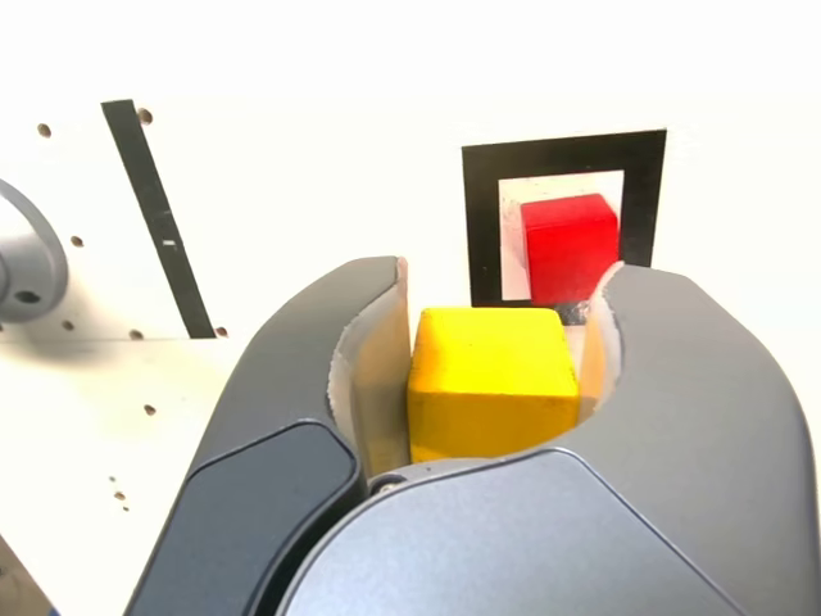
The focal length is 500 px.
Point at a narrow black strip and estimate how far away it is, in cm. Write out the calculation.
Pixel: (121, 114)
Edges: (116, 101), (201, 337)
Size in the image = √((201 - 116)² + (337 - 101)²) = 251 px
Actual size ≈ 14.8 cm
Depth = focal length · actual size / size in the image = 500 · 14.8 / 251 = 29.5 cm
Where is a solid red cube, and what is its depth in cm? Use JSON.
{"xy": [571, 234], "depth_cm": 22.7}
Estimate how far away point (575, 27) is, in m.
0.222
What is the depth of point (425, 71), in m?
0.239
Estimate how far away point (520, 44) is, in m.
0.228
